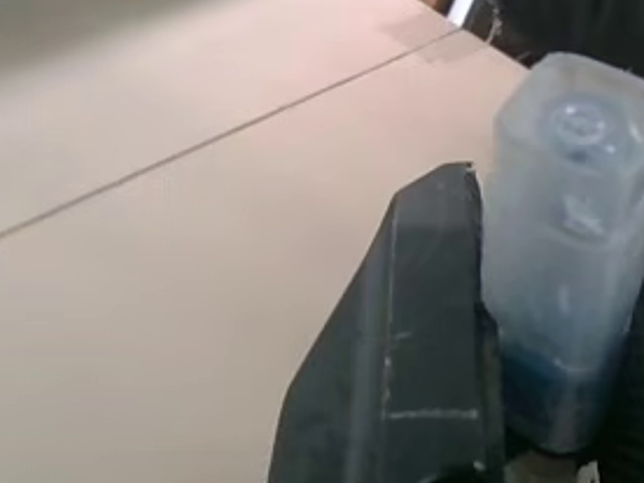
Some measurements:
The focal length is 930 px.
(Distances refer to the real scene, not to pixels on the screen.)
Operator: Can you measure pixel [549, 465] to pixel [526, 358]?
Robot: roughly 1 cm
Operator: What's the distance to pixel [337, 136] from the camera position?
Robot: roughly 51 cm
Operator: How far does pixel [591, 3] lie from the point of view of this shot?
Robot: roughly 72 cm
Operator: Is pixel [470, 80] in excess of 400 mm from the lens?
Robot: yes
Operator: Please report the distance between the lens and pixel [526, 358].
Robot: roughly 7 cm
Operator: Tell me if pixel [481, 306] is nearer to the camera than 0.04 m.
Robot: no
